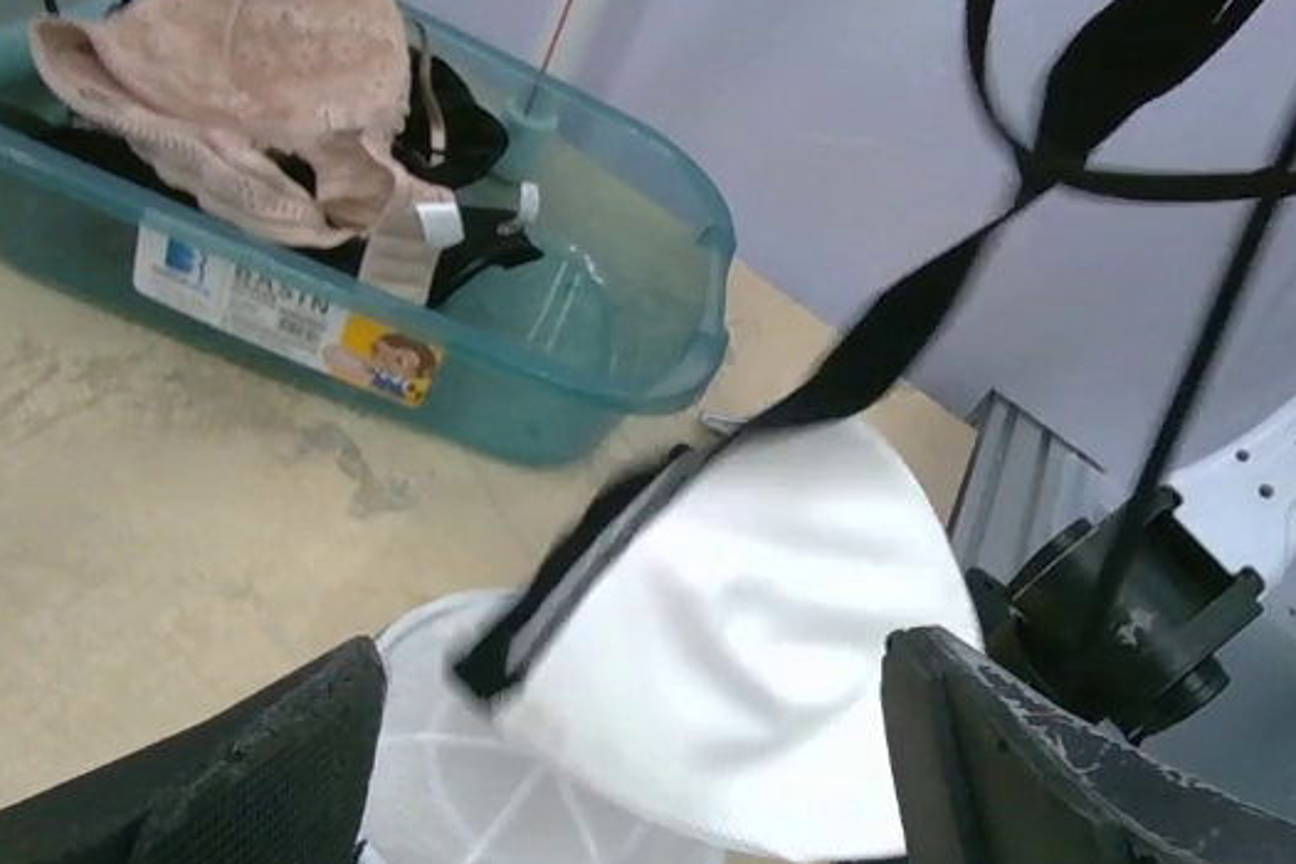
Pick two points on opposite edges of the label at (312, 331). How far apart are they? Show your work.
Actual size ~ 12.4 cm
Edges: (137, 257), (430, 382)
Size in pixels = sqrt((430 - 137)**2 + (382 - 257)**2) = 319 px
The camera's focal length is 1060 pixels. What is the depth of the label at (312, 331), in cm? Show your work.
Depth = focal length * actual size / size in pixels = 1060 * 12.4 / 319 = 41.2 cm
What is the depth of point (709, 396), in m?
0.616
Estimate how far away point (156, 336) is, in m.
0.459
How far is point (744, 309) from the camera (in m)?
0.698
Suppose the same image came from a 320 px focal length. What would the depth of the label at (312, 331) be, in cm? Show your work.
Depth = focal length * actual size / size in pixels = 320 * 12.4 / 319 = 12.4 cm
